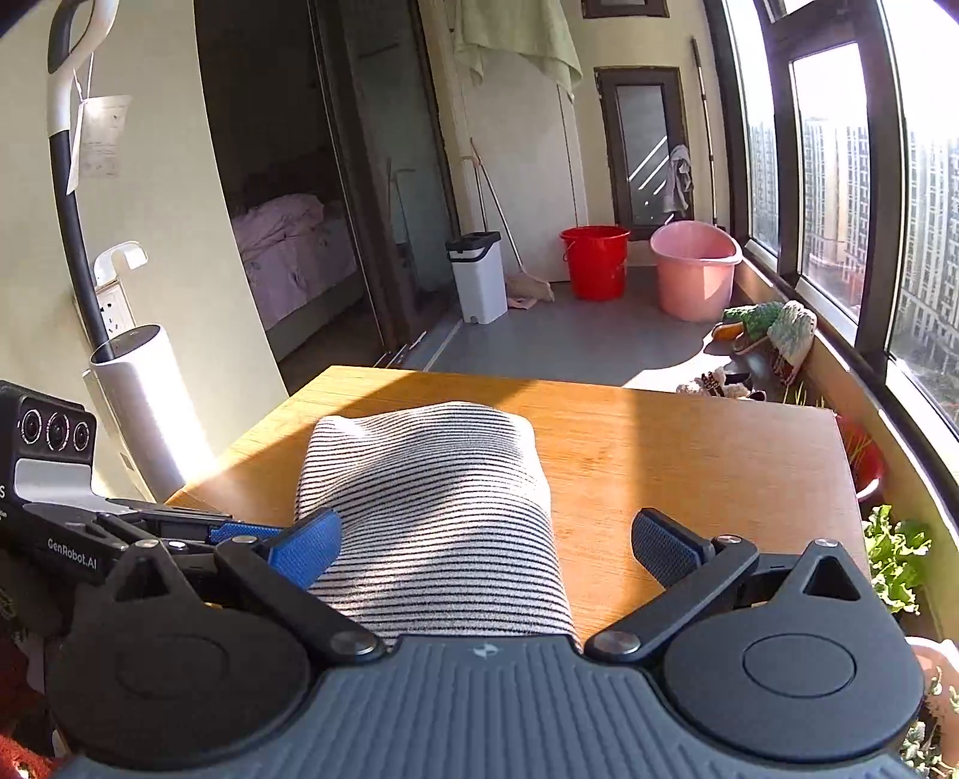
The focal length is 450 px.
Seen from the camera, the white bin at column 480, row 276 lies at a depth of 1.87 m.
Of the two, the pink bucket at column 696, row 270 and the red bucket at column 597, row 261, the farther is the red bucket.
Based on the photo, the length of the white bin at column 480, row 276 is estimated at 0.42 m.
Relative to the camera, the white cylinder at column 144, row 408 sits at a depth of 0.38 m.
